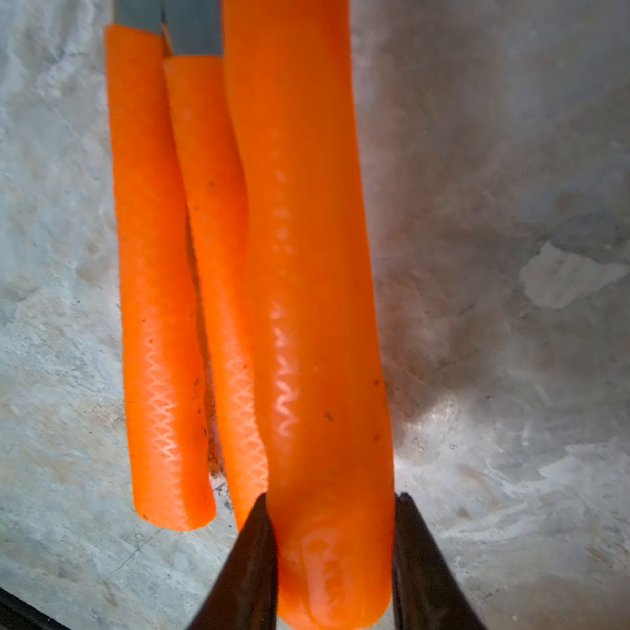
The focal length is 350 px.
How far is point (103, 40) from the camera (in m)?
0.09
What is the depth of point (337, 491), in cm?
6.8
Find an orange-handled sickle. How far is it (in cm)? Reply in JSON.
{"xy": [161, 357], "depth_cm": 10.1}
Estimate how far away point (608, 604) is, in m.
0.12
